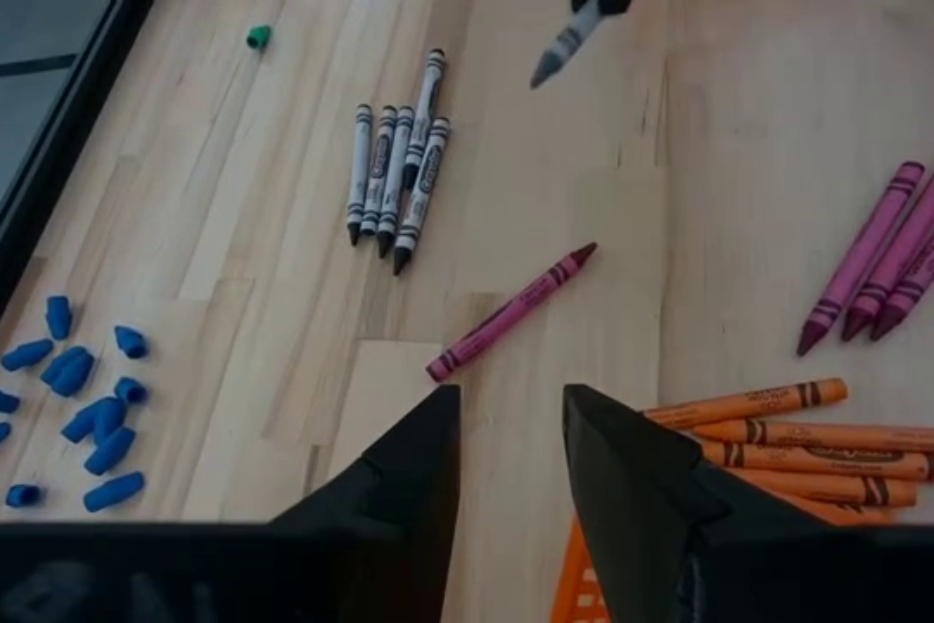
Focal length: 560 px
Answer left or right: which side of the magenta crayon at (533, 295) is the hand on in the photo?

Left.

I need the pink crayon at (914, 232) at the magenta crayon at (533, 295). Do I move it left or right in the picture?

Left.

